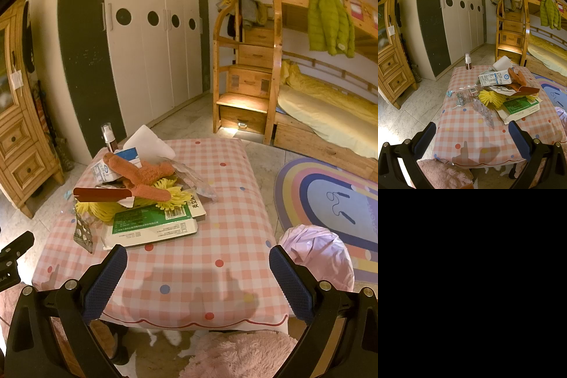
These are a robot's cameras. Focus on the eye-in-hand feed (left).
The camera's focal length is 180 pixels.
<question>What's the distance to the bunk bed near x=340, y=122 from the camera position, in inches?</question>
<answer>Approximately 35 in.</answer>
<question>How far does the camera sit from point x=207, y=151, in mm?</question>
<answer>479 mm from the camera.</answer>
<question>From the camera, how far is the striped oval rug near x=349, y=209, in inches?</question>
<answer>It's about 30 in away.</answer>
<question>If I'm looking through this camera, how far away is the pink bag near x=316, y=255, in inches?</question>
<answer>I'd estimate 18 in.</answer>
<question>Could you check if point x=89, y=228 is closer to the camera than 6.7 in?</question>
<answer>no</answer>
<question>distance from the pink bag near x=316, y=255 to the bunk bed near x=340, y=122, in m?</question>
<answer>Roughly 1.09 m.</answer>
